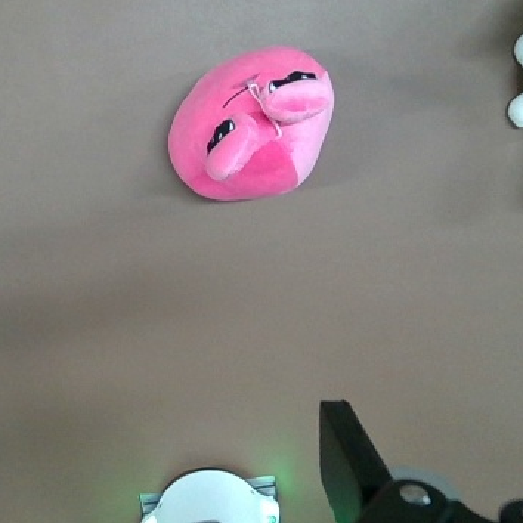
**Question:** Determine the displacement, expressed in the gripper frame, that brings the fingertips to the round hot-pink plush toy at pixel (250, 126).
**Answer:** Right by 2.7 in / up by 3.4 in / forward by 14.0 in.

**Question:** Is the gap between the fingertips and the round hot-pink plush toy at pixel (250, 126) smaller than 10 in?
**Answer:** No.

